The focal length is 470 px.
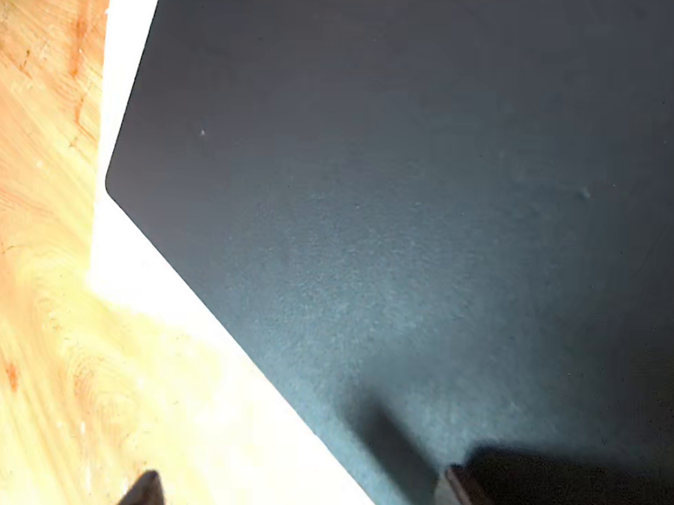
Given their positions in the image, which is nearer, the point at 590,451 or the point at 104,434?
the point at 590,451

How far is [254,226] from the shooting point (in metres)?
0.13

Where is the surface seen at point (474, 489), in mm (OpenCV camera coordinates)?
(24, 40, 89)

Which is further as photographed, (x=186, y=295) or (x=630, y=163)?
(x=186, y=295)

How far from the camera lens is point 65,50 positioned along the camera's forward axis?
209 millimetres

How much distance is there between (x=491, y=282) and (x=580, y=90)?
0.04 m

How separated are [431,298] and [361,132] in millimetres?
40

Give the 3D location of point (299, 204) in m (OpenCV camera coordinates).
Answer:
(-0.011, -0.012, 0.125)

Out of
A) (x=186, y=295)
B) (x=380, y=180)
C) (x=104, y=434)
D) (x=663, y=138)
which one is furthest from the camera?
(x=104, y=434)

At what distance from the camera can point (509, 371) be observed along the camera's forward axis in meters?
0.09

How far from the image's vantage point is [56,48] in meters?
0.21

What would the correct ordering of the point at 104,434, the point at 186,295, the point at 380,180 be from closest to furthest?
the point at 380,180 → the point at 186,295 → the point at 104,434

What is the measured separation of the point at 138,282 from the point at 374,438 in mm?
108

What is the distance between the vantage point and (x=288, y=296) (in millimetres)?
127

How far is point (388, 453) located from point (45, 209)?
0.20m

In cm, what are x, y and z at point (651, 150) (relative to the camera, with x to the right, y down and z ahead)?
(5.2, -1.6, 8.1)

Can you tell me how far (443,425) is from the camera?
10.3 cm

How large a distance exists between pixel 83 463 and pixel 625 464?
202 mm

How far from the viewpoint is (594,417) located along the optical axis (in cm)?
8.6

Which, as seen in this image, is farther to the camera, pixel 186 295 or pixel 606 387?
pixel 186 295

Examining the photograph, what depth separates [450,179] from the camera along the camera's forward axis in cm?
10.1

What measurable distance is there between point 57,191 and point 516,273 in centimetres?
21.0

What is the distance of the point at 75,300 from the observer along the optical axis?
0.665 ft
